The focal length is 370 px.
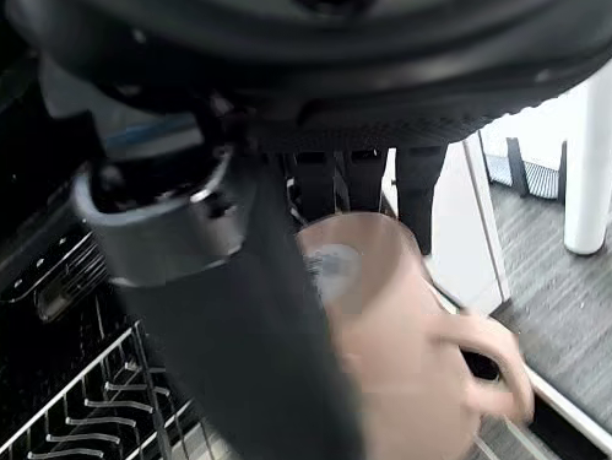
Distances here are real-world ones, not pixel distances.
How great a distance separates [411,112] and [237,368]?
0.05 metres

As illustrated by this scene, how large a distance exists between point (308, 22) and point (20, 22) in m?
0.04

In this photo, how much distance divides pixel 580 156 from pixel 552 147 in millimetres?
178

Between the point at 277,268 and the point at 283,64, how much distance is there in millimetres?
30

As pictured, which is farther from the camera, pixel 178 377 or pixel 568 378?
pixel 568 378

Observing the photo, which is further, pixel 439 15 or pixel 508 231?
pixel 508 231

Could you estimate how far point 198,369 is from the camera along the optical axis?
64mm

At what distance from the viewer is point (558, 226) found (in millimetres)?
662

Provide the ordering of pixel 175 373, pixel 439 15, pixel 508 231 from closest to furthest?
pixel 439 15 < pixel 175 373 < pixel 508 231

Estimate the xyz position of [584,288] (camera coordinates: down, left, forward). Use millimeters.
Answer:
(96, -452, 580)

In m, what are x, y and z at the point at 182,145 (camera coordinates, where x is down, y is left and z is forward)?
(-0.012, 0.018, 0.056)

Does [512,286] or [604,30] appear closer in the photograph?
[604,30]

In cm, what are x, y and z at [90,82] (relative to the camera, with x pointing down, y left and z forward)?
(-2.0, 3.0, 5.4)

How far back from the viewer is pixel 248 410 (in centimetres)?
7.0

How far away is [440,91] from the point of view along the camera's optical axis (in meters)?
0.05

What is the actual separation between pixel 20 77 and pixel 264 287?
0.16 meters

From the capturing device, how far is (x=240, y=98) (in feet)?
0.18

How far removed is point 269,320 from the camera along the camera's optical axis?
0.06 meters

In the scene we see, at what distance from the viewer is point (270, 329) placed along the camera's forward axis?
6.3 cm

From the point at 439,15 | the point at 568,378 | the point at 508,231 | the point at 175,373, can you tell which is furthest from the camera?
the point at 508,231

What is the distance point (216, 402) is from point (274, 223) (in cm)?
3.6

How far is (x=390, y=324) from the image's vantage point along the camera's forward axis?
4.05 inches

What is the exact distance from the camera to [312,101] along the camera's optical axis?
0.05 meters
